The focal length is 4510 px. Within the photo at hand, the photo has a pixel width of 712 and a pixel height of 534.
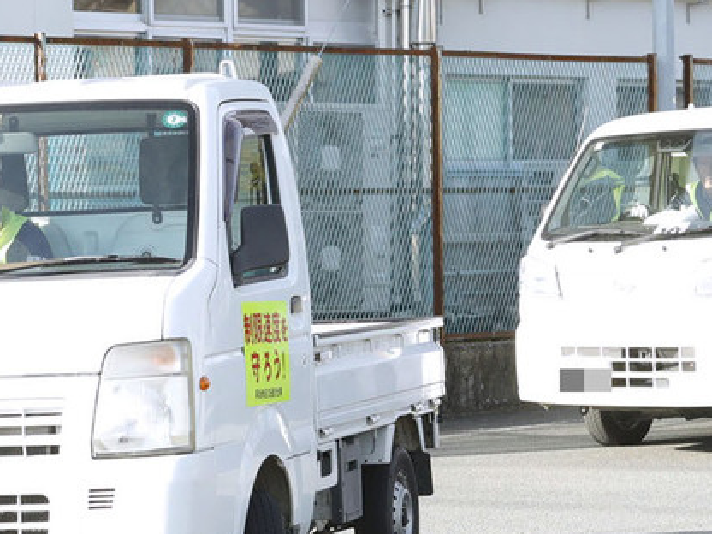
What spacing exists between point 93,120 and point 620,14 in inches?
1164

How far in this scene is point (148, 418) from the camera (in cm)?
1402

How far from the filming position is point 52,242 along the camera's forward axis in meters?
15.2

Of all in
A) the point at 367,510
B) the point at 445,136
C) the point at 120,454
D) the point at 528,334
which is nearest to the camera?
the point at 120,454

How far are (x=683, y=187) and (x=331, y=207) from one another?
5833 mm

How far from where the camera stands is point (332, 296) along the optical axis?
33254 mm

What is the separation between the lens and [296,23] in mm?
41234

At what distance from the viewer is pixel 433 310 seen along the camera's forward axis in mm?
34464

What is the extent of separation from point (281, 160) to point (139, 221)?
5.30 ft

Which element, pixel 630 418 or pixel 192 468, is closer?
pixel 192 468

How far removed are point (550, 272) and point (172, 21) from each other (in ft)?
40.6

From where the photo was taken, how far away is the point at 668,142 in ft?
93.1

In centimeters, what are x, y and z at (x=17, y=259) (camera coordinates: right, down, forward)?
(-113, -3, 1511)

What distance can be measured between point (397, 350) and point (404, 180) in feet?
51.0

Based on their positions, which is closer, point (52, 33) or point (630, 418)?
point (630, 418)

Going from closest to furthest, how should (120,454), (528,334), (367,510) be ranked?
(120,454) → (367,510) → (528,334)

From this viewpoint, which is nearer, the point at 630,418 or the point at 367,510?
the point at 367,510

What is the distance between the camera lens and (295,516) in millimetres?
15913

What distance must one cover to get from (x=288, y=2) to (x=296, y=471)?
2536cm

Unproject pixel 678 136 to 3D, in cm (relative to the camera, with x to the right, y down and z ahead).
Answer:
(203, -82, 2837)

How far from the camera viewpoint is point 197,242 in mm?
14946

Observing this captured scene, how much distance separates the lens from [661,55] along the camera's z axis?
3551 cm

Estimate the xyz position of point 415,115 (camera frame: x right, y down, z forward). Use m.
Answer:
(0.45, -1.16, 34.52)
